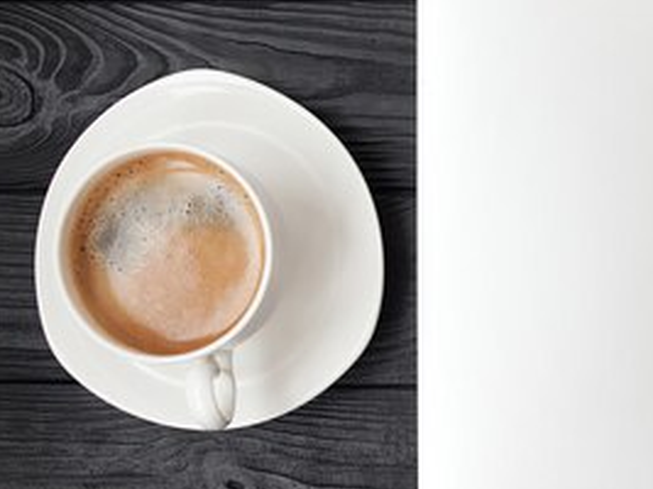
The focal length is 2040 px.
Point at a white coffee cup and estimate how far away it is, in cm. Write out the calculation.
Position in the image: (206, 358)
Edges: (121, 150), (228, 424)
Size in the image = sqrt((228 - 121)^2 + (424 - 150)^2) = 294 px
Real size ≈ 11.3 cm
Distance = focal length * real size / size in the image = 2040 * 11.3 / 294 = 78.4 cm
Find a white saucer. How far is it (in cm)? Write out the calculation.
Position in the image: (302, 245)
Edges: (209, 69), (262, 421)
Size in the image = sqrt((262 - 209)^2 + (421 - 69)^2) = 356 px
Real size ≈ 14.2 cm
Distance = focal length * real size / size in the image = 2040 * 14.2 / 356 = 81.4 cm
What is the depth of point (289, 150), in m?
0.817
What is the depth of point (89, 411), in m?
0.839
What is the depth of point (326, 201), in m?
0.815
